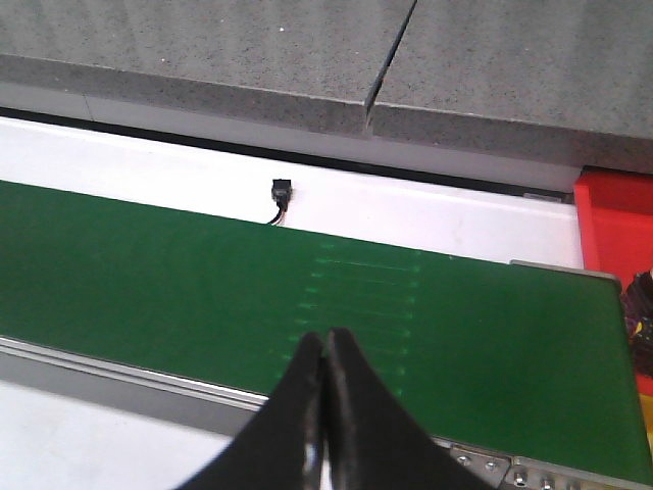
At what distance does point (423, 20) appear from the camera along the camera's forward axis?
25.78 inches

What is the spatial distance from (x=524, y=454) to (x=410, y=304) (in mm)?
116

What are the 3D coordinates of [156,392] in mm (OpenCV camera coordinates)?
(-112, 107, 340)

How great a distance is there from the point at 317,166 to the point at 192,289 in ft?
0.864

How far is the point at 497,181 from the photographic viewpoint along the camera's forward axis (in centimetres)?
54.9

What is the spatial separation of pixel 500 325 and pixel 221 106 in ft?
1.240

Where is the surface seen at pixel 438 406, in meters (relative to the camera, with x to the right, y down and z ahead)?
(0.069, 0.105, 0.305)

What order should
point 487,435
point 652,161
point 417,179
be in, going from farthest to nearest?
point 417,179, point 652,161, point 487,435

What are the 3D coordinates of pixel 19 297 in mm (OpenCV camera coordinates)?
(-223, 47, 372)

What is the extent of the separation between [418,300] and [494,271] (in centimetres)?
6.6

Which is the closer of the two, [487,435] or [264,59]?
[487,435]

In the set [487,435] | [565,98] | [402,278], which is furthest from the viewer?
[565,98]

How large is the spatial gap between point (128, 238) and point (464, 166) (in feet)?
1.144

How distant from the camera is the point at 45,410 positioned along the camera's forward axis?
38.1 centimetres

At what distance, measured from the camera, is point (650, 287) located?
38.8 centimetres

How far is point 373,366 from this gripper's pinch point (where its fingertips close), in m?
0.218

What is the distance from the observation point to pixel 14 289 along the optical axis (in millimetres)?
377

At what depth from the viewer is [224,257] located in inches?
15.52

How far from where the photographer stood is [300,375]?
0.092 metres

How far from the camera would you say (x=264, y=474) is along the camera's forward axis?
63 millimetres

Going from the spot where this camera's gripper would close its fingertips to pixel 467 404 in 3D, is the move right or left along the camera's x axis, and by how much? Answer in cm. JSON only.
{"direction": "right", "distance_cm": 8.4}

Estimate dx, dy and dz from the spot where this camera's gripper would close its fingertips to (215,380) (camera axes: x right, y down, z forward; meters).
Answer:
(-0.071, 0.061, 0.204)

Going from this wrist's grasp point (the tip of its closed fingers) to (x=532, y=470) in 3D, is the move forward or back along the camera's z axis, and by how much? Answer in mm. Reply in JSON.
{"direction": "forward", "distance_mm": 163}

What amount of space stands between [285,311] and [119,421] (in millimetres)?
149

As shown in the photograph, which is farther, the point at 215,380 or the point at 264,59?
the point at 264,59

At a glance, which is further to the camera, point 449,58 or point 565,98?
point 449,58

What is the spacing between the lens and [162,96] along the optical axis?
0.577 metres
